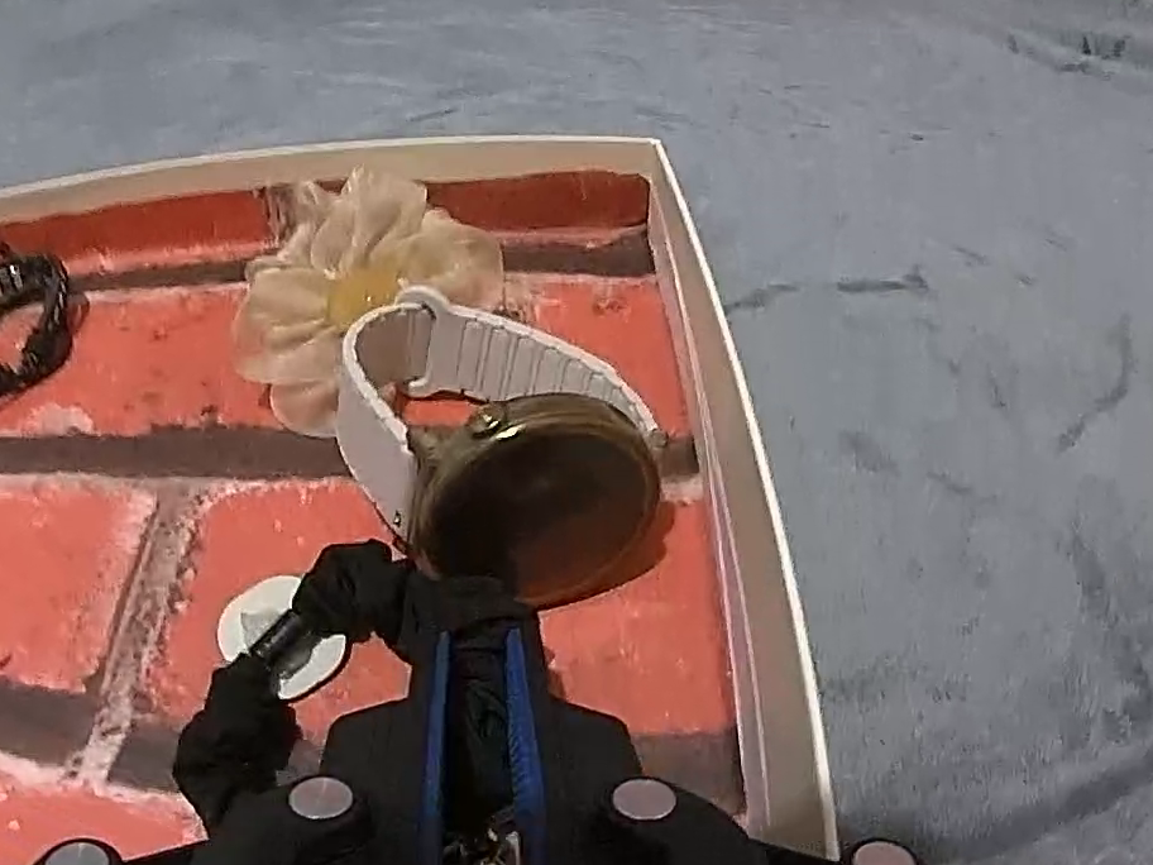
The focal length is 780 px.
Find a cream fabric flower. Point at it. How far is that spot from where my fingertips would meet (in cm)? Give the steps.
Where the fingertips would meet: at (471, 672), depth ~ 12.9 cm
Cream fabric flower: at (377, 237), depth ~ 19.3 cm
Forward = object depth - fingertip depth = 19.3 - 12.9 = 6.4 cm
Right of the fingertips ~ -2.3 cm
Down from the fingertips ~ -9.2 cm
Straight-line distance = sqrt(forward**2 + right**2 + down**2) = sqrt(6.4**2 + (-2.3)**2 + (-9.2)**2) = 11.4 cm
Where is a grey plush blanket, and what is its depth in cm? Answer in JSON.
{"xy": [1094, 266], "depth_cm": 22.5}
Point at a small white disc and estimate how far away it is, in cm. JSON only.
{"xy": [250, 613], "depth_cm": 14.5}
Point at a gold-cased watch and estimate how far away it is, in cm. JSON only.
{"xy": [545, 493], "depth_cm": 13.2}
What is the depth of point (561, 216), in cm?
23.8
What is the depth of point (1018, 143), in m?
0.299
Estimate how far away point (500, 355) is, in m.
0.179
